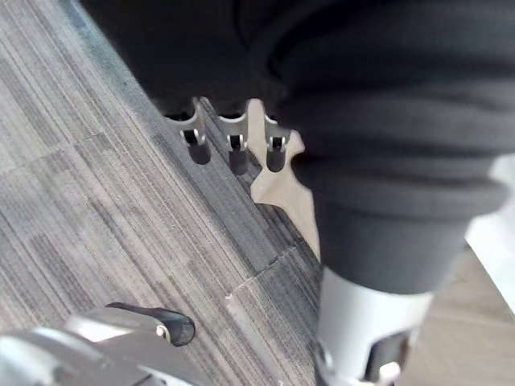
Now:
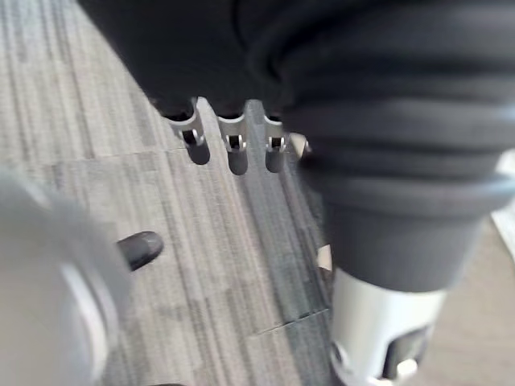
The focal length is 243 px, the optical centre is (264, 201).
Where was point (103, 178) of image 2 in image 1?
[14, 193]
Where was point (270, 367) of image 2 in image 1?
[255, 316]
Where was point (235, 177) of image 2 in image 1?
[162, 152]
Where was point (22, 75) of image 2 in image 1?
out of view
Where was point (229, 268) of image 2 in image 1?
[185, 241]
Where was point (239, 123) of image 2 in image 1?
on the gripper
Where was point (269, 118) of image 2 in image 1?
on the gripper
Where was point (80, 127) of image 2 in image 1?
out of view
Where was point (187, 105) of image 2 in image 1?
on the gripper
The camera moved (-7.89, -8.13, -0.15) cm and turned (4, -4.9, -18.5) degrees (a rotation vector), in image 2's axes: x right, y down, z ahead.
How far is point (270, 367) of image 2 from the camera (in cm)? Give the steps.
Same point in image 1: (255, 316)
Lens distortion: small
Corrected for the turn = (255, 316) rotated by (-4, 4.9, 18.5) degrees = (236, 331)
Shift in y = 331 - 367 = -36 px
Pixels from centre = 331 - 201 = 130 px
Depth = (focal length * move down - pixels from centre * move ahead) / shift = (243 * (-8.13) - 130 * (-0.15)) / (-36) = (-1975.59 - (-19.5)) / (-36) = -1956.09 / (-36) = 54.3 cm
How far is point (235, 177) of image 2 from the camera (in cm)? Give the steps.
Same point in image 1: (162, 152)
Lens distortion: small
Corrected for the turn = (162, 152) rotated by (-4, 4.9, 18.5) degrees = (204, 145)
Shift in y = 145 - 177 = -32 px
Pixels from centre = 145 - 201 = -56 px
Depth = (focal length * move down - pixels from centre * move ahead) / shift = (243 * (-8.13) - (-56) * (-0.15)) / (-32) = (-1975.59 - 8.4) / (-32) = -1983.99 / (-32) = 62.0 cm
